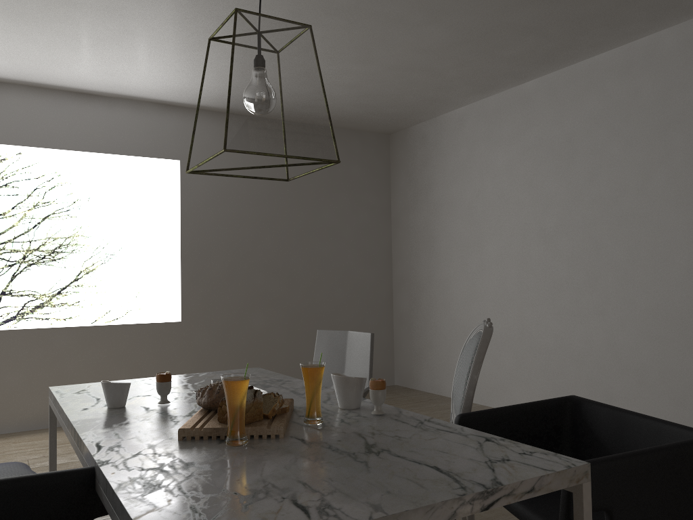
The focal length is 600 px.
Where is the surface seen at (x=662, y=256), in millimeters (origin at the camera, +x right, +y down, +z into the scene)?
(1799, -21, 3421)

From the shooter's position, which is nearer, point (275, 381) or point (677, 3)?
point (275, 381)

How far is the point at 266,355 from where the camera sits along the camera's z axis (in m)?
5.00

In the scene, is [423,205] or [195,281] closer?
[195,281]

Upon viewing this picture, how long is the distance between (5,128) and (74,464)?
7.65 feet

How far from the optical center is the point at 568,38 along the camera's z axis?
353cm

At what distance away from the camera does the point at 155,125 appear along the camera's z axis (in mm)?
4612

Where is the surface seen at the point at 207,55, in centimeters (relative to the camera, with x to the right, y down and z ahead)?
(-37, -55, 161)

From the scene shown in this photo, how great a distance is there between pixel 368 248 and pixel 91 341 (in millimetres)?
2489

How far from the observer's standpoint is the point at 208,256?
478 cm

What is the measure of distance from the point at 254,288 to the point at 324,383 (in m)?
2.26

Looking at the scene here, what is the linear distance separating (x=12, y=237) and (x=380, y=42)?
3040 millimetres

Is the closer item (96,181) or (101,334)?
(101,334)

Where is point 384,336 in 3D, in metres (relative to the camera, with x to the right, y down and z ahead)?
(0.36, 0.71, 5.62)

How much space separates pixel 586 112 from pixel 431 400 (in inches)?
97.4

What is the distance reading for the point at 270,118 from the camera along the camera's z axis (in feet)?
4.70

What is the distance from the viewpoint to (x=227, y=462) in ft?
4.24

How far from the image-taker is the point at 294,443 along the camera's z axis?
1.44m

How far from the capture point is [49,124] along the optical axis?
13.9 ft

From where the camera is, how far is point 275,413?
1596 mm

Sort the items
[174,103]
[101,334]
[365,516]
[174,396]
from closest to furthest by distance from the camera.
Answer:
[365,516] → [174,396] → [101,334] → [174,103]

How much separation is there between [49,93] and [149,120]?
697 millimetres

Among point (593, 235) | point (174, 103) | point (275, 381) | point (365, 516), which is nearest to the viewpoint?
point (365, 516)
